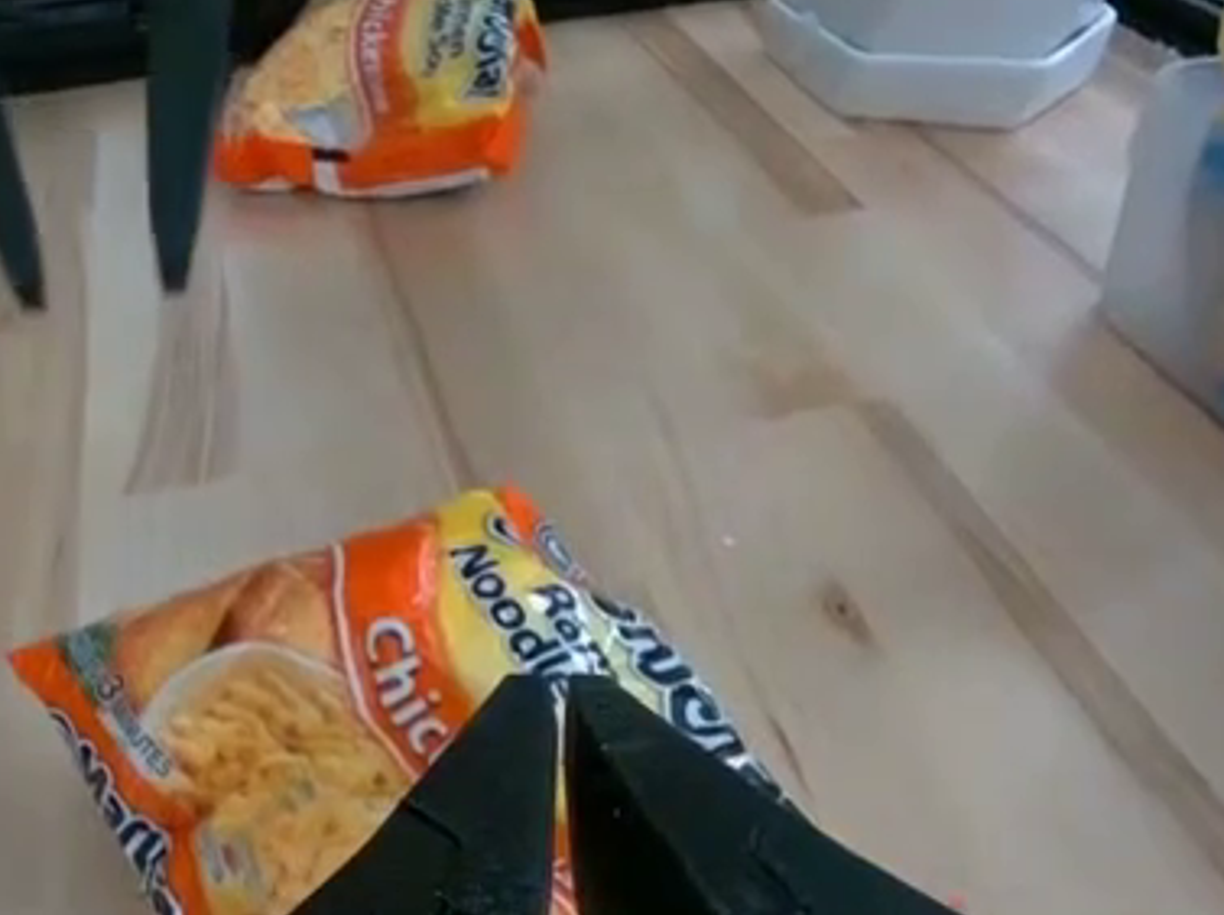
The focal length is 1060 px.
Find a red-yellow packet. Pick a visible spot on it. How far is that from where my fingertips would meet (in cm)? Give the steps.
Where the fingertips would meet: pixel (590, 743), depth ≈ 10.9 cm
Red-yellow packet: pixel (261, 702), depth ≈ 17.8 cm
Ahead = object depth - fingertip depth = 17.8 - 10.9 = 6.9 cm
Right of the fingertips ≈ -4.9 cm
Down from the fingertips ≈ 0.5 cm
Total distance = √(ahead² + right² + down²) = √(6.9² + (-4.9)² + 0.5²) = 8.5 cm
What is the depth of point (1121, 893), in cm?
18.9
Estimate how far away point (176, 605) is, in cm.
19.4
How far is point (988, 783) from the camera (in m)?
0.206
